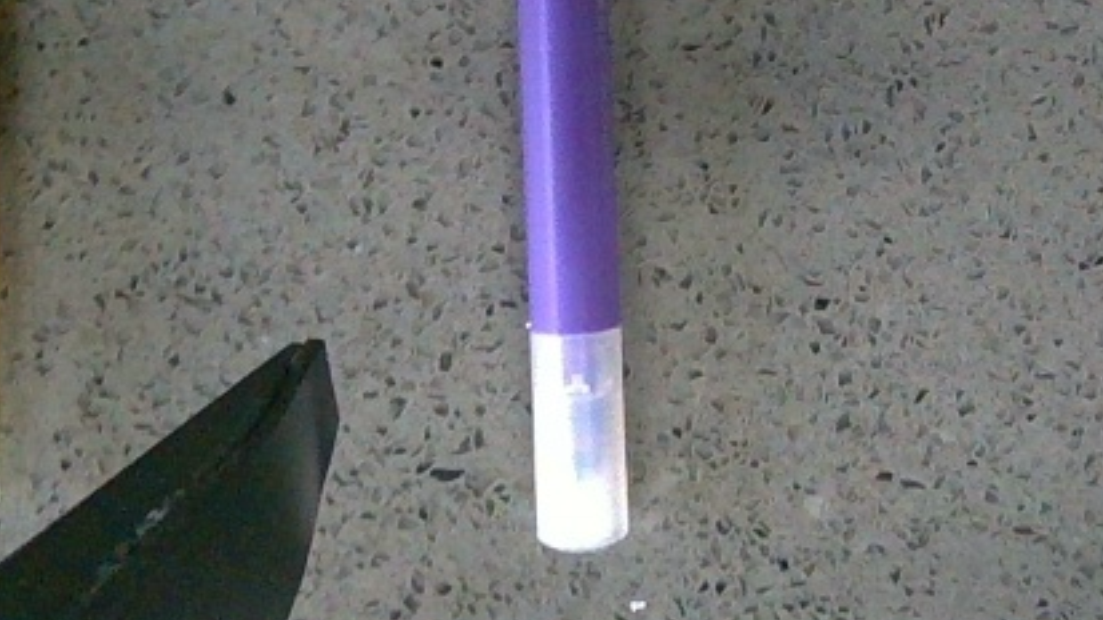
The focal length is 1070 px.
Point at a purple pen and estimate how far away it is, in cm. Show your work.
Position in the image: (570, 268)
Edges: (525, 151), (613, 147)
Apparent size = sqrt((613 - 525)^2 + (151 - 147)^2) = 88 px
Actual size: about 1.4 cm
Depth = focal length * actual size / apparent size = 1070 * 1.4 / 88 = 17.0 cm
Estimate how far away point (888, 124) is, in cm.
18.8
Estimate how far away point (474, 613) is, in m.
0.178
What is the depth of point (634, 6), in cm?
18.7
